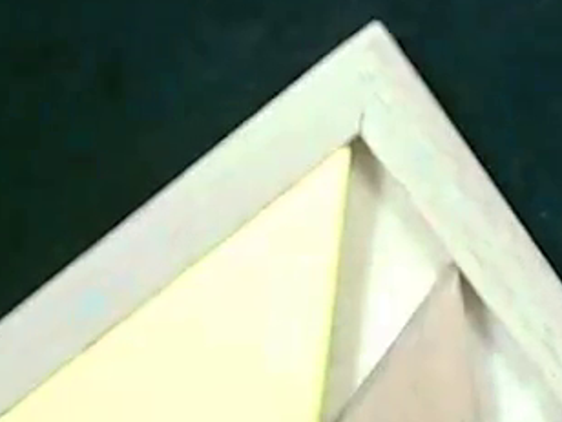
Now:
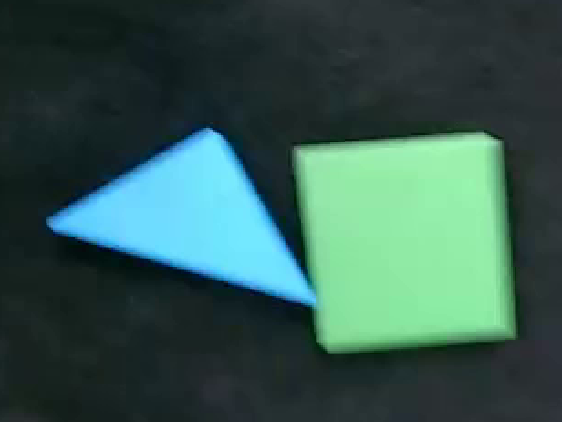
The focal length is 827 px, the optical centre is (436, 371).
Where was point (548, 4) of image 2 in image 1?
out of view
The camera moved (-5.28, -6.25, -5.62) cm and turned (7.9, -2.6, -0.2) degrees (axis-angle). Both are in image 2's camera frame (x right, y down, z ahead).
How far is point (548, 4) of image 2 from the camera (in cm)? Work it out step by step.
Same point in image 1: out of view, so can't triangulate
Depth by eye ≈ 15.2 cm
